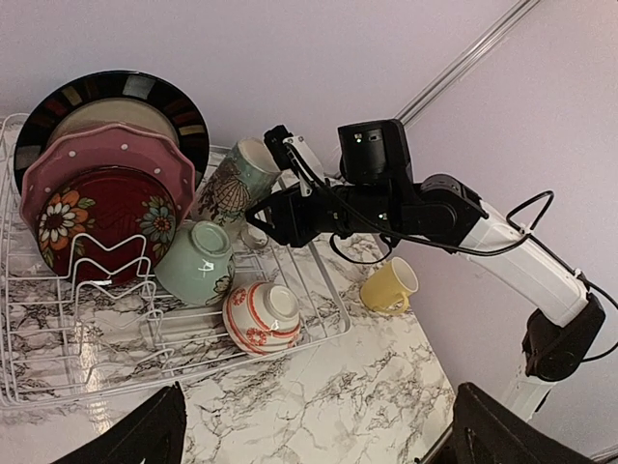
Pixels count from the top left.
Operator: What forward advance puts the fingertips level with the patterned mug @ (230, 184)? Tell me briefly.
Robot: Roughly 35.9 cm.
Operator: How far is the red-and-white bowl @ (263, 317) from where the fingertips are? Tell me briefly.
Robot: 29.8 cm in a straight line.
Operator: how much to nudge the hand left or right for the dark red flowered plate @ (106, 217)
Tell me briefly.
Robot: My estimate is 22.0 cm left.
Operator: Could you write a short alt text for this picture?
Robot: A black and white robot arm reaches over a wire rack of colourful dishes on a marble-patterned surface.
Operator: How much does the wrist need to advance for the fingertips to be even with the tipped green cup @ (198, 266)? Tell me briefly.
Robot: That'd be 26.3 cm.
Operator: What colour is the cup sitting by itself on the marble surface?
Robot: Pale yellow
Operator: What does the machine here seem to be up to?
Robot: It seems to be placing a cup in a dish rack or taking one out.
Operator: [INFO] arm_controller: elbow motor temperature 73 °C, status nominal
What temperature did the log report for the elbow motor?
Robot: The log reported an elbow motor temperature of 73 °C.
